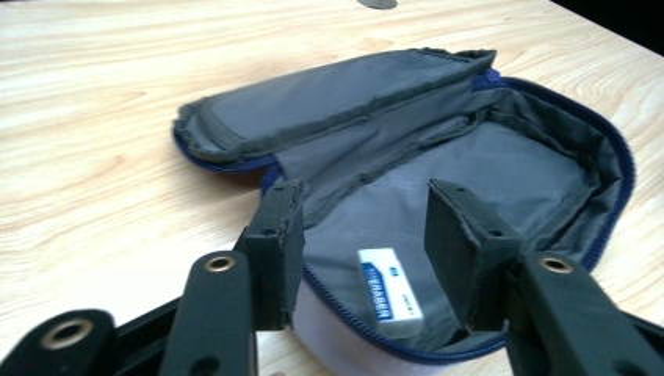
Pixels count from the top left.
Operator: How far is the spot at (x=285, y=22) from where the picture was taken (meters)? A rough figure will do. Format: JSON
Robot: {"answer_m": 0.34}
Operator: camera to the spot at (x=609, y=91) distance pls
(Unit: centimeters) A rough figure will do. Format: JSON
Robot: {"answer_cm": 32}
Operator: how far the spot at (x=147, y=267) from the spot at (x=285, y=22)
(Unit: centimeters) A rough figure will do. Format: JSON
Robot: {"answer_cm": 27}
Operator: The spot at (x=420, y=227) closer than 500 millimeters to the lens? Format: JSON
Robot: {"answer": true}
